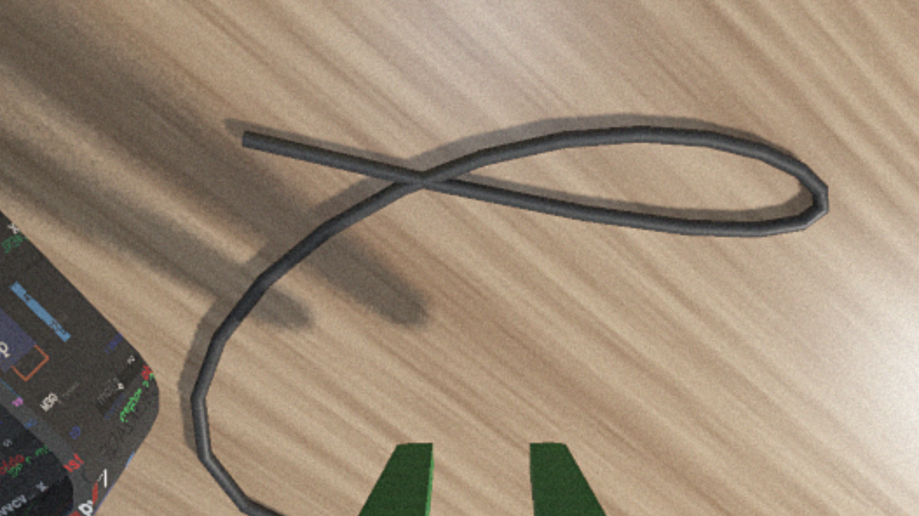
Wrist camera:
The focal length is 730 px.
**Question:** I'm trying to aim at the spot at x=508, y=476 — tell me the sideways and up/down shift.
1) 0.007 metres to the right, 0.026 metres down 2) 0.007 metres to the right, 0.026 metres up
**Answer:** 1)

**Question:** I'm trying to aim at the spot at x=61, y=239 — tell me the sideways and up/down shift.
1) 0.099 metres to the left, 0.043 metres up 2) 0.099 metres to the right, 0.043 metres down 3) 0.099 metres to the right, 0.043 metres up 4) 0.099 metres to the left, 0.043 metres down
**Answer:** 1)

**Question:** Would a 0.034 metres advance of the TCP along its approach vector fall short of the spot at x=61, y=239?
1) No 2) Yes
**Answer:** 1)

